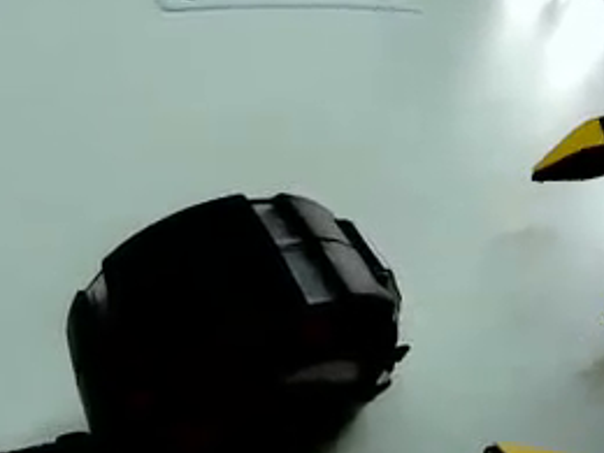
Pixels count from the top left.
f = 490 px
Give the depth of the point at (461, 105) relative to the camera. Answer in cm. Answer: 37.1
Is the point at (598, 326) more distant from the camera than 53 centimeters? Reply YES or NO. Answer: NO
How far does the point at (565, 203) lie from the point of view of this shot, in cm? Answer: 30.7
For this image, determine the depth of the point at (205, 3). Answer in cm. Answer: 42.3
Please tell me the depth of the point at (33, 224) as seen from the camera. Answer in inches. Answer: 8.1
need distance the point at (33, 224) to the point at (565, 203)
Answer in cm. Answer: 32.7
